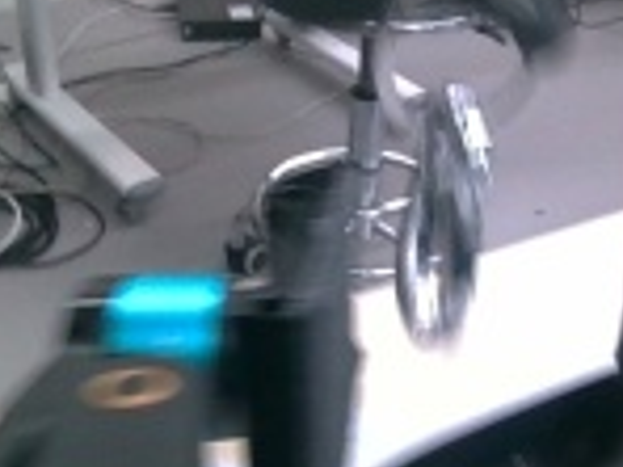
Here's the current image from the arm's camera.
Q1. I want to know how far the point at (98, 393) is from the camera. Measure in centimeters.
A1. about 7 centimeters

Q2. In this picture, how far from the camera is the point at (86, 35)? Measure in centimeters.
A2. about 203 centimeters

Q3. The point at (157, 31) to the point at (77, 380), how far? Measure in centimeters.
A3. about 207 centimeters

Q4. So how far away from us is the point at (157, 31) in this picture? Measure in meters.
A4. about 2.07 meters

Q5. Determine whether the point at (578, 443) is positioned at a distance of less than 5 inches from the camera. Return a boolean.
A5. false

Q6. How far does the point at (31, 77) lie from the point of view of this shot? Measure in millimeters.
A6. about 1608 millimeters

